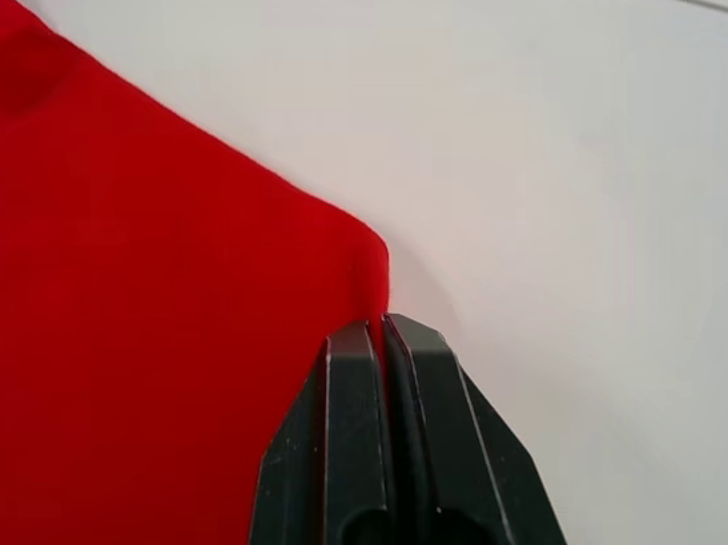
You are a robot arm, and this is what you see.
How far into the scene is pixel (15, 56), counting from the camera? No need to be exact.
approximately 0.18 metres
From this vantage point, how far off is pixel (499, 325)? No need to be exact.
approximately 0.12 metres
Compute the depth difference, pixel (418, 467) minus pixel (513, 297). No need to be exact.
approximately -0.06 metres
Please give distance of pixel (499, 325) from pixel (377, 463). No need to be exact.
approximately 0.07 metres
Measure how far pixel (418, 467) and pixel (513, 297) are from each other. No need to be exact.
approximately 0.07 metres
